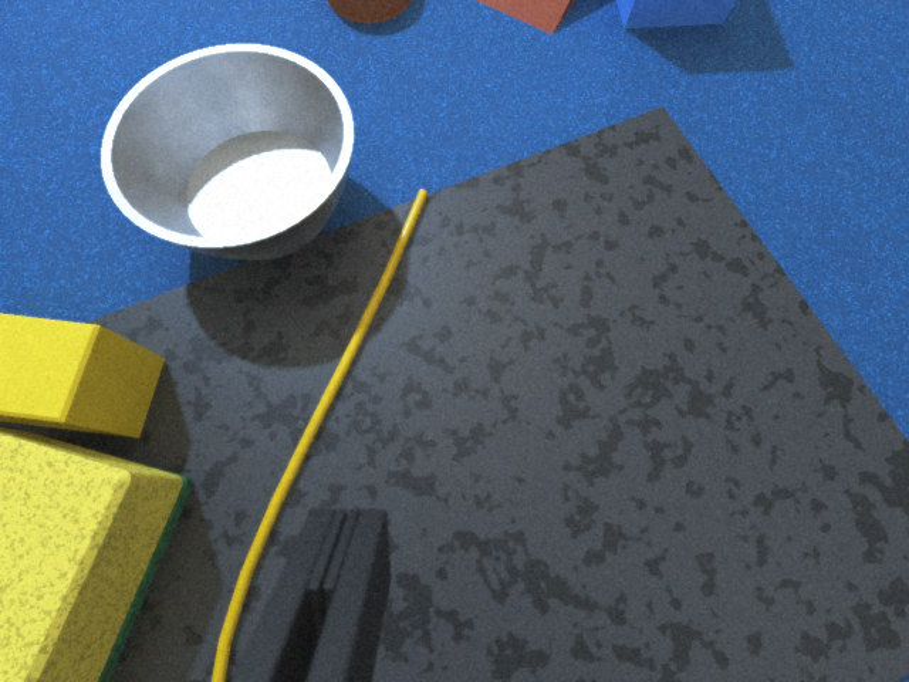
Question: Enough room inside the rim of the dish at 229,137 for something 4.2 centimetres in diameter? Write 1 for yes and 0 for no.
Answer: 1

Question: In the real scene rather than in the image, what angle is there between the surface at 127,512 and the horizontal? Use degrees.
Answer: 90

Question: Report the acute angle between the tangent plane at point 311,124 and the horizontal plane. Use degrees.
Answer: 66

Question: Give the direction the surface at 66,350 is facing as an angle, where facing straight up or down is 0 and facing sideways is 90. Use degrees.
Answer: 0

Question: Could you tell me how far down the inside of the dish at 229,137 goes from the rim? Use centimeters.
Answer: 3.0

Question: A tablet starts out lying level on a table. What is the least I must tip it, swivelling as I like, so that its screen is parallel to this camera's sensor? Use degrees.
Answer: 18

